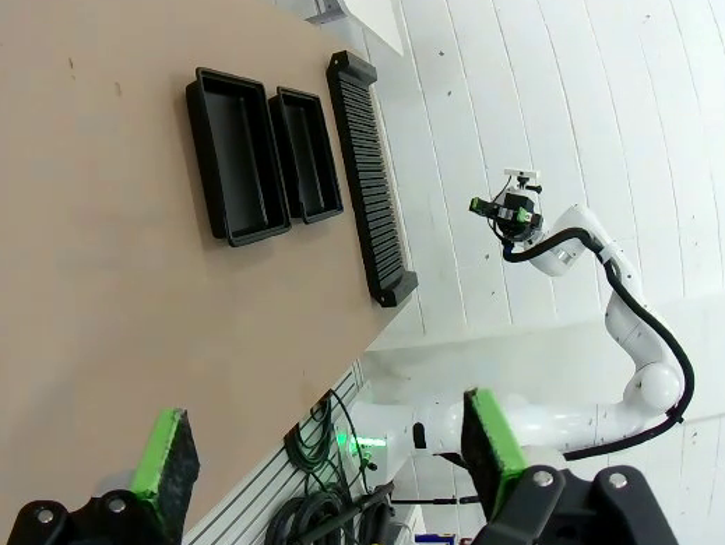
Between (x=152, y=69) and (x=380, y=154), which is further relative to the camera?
(x=380, y=154)

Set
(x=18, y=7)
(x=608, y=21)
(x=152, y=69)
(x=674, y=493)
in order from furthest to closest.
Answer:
(x=674, y=493) → (x=608, y=21) → (x=152, y=69) → (x=18, y=7)

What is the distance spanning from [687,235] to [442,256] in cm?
104.0

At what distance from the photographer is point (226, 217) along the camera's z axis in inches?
19.84

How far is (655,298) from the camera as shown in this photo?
1815 millimetres

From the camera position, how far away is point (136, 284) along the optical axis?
39.8 centimetres

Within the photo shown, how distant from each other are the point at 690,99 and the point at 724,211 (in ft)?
1.512

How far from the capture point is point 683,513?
6.269 ft

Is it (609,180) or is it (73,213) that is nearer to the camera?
(73,213)

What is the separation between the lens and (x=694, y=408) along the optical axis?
5.894 ft

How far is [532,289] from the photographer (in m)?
2.005

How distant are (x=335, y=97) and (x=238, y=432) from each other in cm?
61.1

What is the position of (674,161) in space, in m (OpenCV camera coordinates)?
(1.225, -0.421, 1.689)

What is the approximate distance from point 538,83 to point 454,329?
3.547 feet

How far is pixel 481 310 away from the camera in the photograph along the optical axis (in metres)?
2.100

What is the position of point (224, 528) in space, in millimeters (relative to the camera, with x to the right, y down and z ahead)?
(-199, 379, 660)

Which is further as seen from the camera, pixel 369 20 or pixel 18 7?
pixel 369 20

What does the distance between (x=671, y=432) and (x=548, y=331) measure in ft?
2.514

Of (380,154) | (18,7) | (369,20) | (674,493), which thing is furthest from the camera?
(674,493)

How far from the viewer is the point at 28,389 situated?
283mm

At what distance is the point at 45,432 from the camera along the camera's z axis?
0.289m

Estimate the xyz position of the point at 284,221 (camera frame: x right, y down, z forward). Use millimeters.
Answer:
(-96, -62, 611)

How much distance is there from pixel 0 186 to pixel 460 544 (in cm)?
129.5
